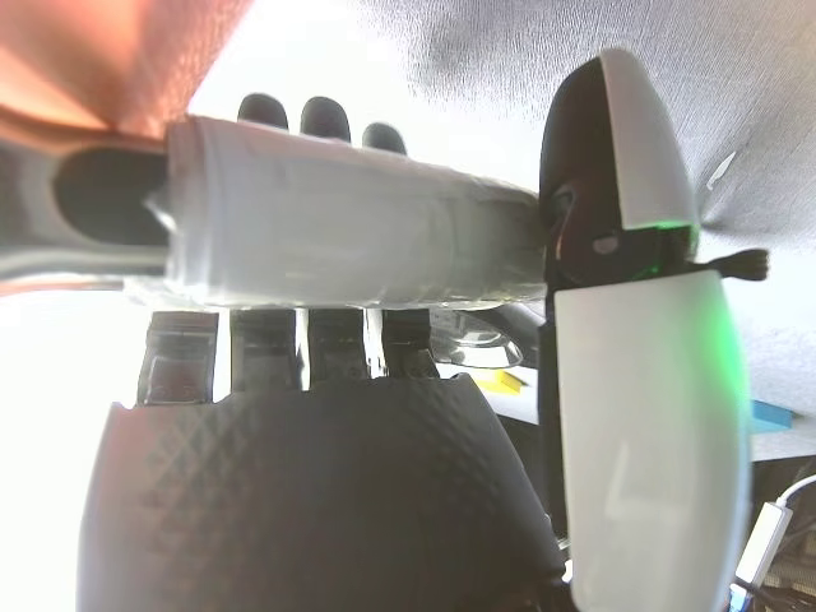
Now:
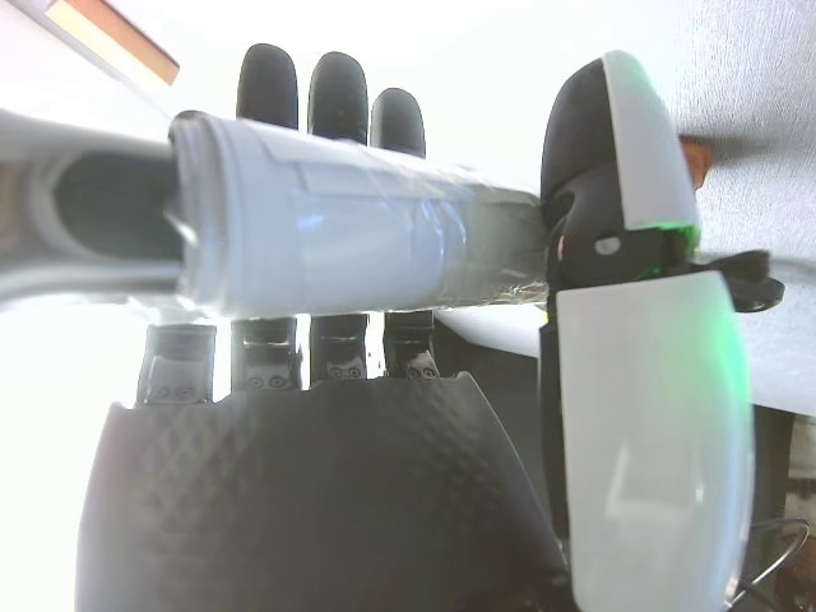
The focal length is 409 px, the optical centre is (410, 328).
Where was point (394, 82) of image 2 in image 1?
hidden
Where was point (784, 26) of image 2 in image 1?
[745, 287]
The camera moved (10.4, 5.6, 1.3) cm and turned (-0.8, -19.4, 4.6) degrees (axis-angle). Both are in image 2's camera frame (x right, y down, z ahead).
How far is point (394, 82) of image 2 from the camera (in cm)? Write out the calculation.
In image 1: hidden, so can't triangulate
Depth by eye ≈ 20.2 cm
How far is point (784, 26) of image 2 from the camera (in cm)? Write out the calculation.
In image 1: (745, 287)
Lens distortion: too large to triangulate
Depth by eye ≈ 11.7 cm
